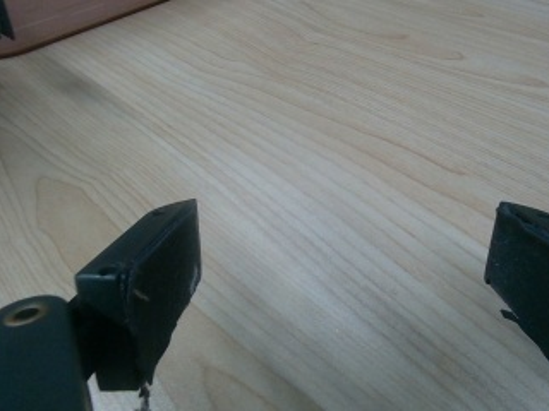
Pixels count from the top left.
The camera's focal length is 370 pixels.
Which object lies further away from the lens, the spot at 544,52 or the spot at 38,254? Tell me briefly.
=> Farther: the spot at 544,52
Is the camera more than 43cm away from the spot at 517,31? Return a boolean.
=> False
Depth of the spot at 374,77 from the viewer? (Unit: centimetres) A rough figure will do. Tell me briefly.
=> 21cm, roughly.
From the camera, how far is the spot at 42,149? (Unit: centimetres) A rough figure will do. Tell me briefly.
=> Somewhere near 20cm.
